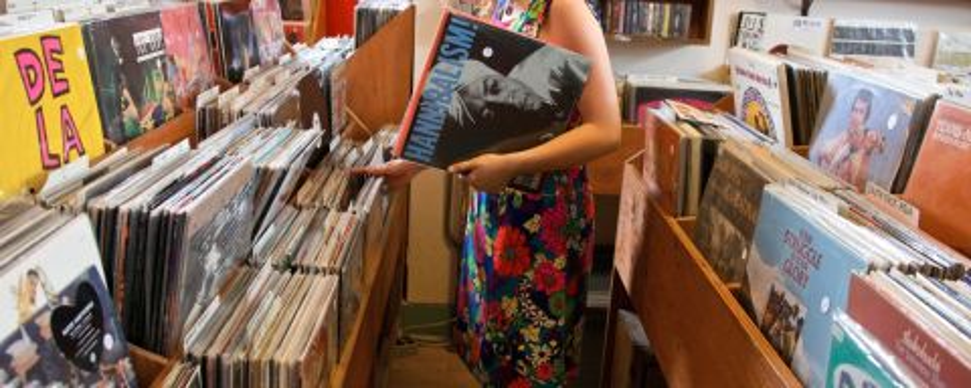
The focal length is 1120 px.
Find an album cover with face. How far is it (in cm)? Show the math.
Location: (488, 93)
Edges: (403, 124), (587, 59)
Apparent span = √((587 − 403)² + (124 − 59)²) = 195 px
Real span ≈ 35.6 cm
Depth = focal length × real span / apparent span = 1120 × 35.6 / 195 = 204.5 cm
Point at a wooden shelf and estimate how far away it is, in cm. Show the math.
Location: (656, 41)
Edges: (605, 35), (707, 43)
Apparent span = √((707 − 605)² + (43 − 35)²) = 102 px
Real span ≈ 32.6 cm
Depth = focal length × real span / apparent span = 1120 × 32.6 / 102 = 358.0 cm
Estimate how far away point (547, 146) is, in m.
2.055
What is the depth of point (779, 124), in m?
2.372
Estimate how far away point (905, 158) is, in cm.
196.9
